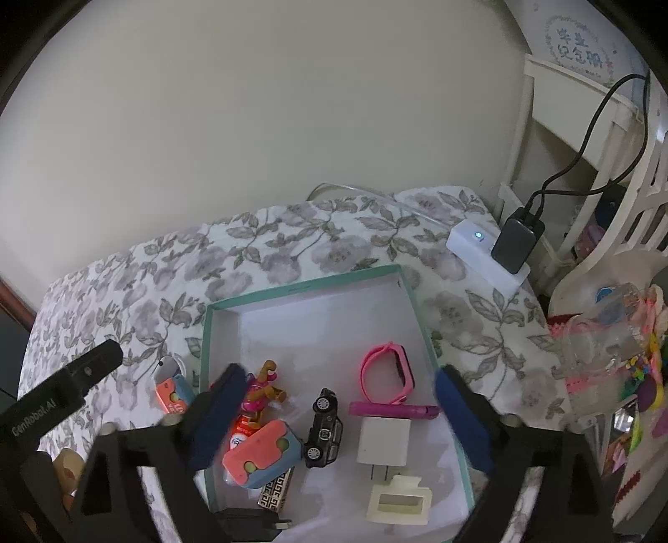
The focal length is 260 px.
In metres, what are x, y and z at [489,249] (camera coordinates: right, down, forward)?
(0.190, -0.056, 0.281)

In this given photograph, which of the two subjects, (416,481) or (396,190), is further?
(396,190)

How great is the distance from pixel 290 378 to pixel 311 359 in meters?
0.03

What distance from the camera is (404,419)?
19.3 centimetres

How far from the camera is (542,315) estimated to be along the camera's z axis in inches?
10.00

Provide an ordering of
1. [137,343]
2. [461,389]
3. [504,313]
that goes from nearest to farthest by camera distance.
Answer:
[461,389] → [504,313] → [137,343]

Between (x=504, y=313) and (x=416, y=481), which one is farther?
(x=504, y=313)

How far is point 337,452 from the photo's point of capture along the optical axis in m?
0.19

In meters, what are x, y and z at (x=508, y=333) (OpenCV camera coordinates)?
(0.198, 0.046, 0.249)

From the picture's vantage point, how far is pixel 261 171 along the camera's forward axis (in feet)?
1.27

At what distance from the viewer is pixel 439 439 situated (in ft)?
0.65

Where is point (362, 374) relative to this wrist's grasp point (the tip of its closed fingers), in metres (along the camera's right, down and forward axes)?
(0.021, 0.039, 0.102)

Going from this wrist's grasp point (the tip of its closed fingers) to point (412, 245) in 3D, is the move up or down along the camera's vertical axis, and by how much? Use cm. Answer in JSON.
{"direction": "up", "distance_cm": 10.2}

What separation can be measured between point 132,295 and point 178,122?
306 millimetres

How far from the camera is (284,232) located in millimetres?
372

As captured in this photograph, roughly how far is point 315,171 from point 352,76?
0.17 metres

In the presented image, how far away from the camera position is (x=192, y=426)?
64 mm

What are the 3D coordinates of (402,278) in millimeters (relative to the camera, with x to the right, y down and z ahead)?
(72, -18, 282)

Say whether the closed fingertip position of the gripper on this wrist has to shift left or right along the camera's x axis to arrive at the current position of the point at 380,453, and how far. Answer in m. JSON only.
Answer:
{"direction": "right", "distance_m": 0.034}

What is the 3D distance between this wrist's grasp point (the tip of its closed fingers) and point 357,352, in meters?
0.13

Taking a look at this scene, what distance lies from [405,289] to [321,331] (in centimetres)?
10.2

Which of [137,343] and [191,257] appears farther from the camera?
[191,257]

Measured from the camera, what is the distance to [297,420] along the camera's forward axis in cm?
22.6

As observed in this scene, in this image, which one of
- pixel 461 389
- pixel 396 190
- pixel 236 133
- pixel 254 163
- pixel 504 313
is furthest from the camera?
pixel 396 190

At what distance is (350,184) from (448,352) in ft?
1.05

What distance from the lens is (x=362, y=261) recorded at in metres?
0.33

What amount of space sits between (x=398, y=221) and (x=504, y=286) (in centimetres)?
17.9
